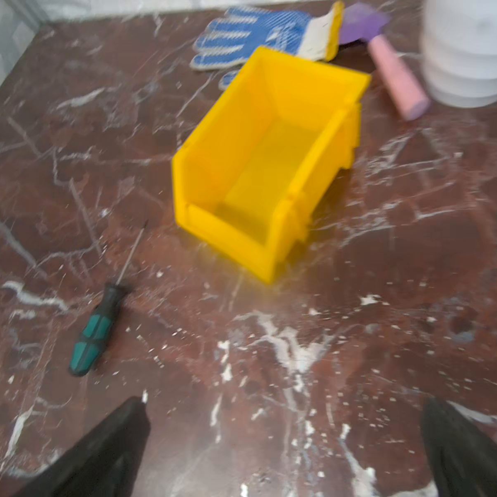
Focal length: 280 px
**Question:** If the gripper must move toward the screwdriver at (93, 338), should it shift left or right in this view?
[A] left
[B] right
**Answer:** [A] left

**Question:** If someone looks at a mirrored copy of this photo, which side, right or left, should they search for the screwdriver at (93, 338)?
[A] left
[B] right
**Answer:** [B] right

